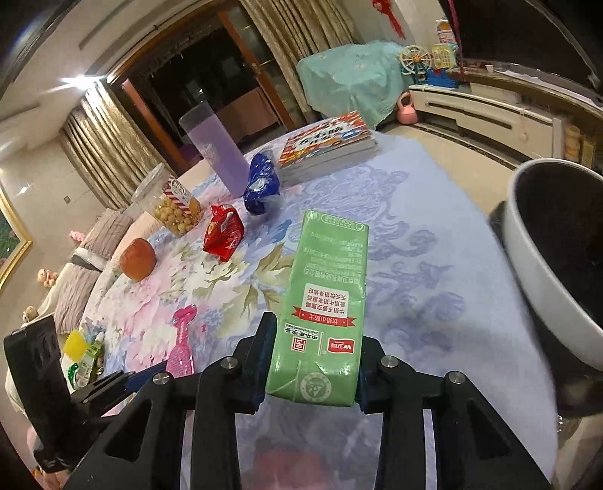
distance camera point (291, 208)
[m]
0.300 meters

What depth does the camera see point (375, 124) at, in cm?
143.6 centimeters

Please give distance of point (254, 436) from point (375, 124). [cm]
179.8 centimeters

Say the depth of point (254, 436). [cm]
12.2 centimeters

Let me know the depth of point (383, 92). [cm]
130.6 centimeters

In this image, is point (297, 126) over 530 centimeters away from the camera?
nope

